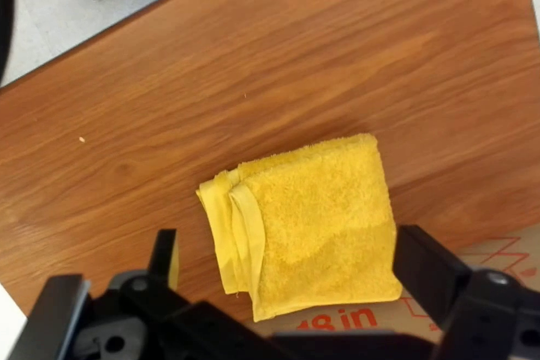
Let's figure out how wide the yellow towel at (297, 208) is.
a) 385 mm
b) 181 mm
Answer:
b)
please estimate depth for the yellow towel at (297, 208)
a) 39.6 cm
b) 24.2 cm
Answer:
a)
